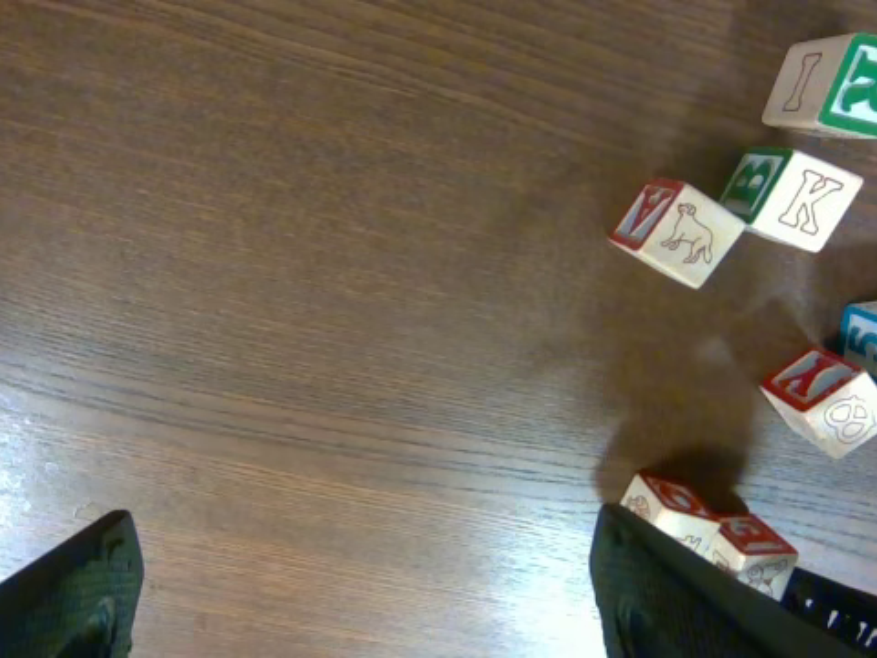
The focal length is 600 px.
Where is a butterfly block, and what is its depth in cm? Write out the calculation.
Pixel: (680, 231)
Edges: (635, 203), (720, 259)
Span in pixels = √((720 - 635)² + (259 - 203)²) = 102 px
Actual span ≈ 3.8 cm
Depth = focal length · actual span / span in pixels = 600 · 3.8 / 102 = 22.4 cm
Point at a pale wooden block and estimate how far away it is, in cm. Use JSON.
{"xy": [830, 403], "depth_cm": 24.4}
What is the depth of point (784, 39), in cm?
22.6
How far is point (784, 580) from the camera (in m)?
0.273
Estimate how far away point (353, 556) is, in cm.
30.1
